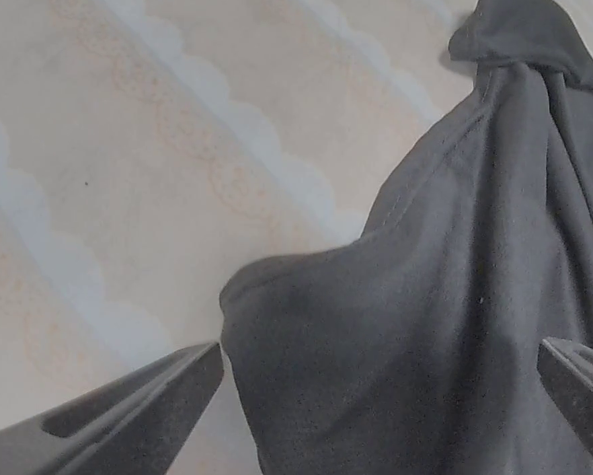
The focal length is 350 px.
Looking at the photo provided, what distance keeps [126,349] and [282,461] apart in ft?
0.19

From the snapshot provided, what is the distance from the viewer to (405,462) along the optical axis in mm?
108

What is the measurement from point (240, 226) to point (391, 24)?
135mm

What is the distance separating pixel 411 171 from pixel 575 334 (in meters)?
0.12

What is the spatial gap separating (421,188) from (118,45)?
0.451 ft

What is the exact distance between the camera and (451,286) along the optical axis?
0.423 feet

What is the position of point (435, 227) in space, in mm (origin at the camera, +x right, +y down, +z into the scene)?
(56, -3, 134)

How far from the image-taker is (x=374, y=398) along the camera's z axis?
0.368ft

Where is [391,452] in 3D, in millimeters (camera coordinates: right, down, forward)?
(29, 74, 108)

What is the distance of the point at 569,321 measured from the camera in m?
0.14

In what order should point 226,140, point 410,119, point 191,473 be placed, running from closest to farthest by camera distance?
1. point 191,473
2. point 226,140
3. point 410,119

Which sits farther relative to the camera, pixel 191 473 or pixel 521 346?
pixel 521 346

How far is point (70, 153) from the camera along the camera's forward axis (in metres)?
0.11

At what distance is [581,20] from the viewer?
23.9 cm

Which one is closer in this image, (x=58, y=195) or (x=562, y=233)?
(x=58, y=195)

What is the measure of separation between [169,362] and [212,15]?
0.443ft

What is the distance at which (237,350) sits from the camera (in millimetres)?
108

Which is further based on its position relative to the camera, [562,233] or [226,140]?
[562,233]

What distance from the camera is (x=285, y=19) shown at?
0.14m

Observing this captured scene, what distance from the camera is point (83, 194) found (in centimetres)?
11.0

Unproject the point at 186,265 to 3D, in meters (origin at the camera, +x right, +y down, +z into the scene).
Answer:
(-0.035, 0.009, 0.114)

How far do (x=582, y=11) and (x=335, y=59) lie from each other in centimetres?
35.1

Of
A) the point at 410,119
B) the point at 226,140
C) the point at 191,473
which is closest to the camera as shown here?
the point at 191,473
